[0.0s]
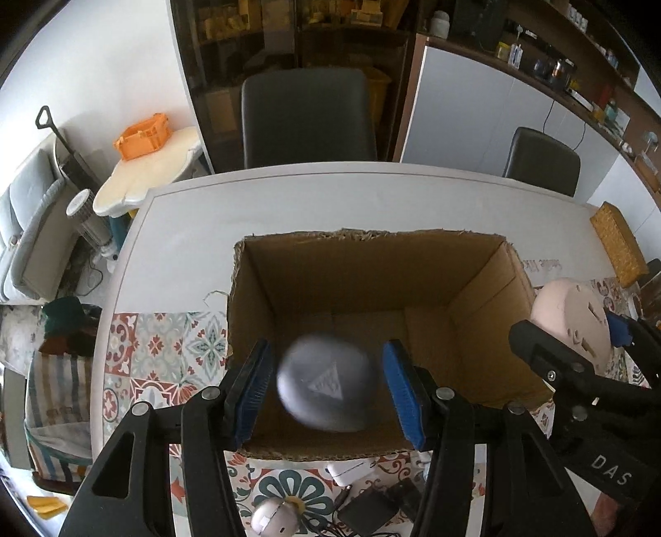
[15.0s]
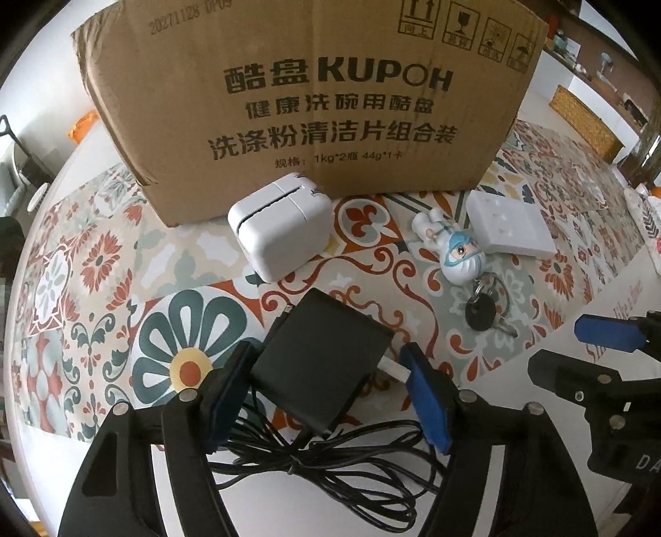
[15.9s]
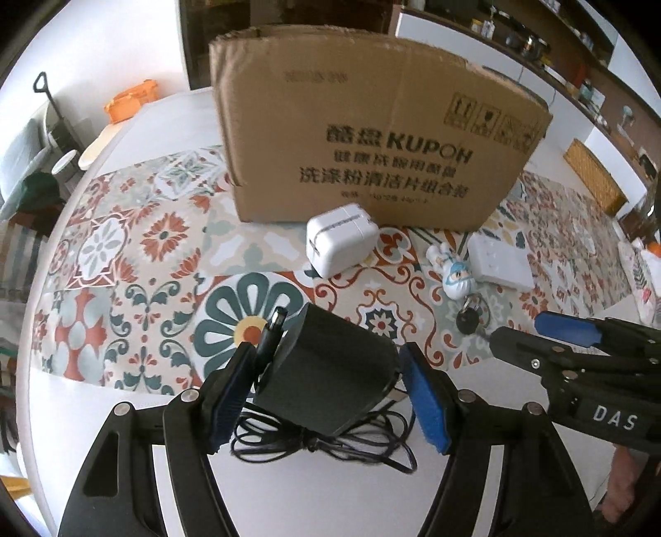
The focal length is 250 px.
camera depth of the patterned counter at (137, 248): 191 millimeters
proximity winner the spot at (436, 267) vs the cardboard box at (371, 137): the cardboard box at (371, 137)
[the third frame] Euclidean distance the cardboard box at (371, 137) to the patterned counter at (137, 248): 224 millimeters
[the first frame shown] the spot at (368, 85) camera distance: 579 millimeters
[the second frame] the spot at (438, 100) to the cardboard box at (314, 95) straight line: 62 millimeters
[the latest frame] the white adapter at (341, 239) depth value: 157 millimeters
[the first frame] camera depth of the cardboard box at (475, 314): 244 millimeters
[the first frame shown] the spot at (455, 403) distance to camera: 67 millimeters
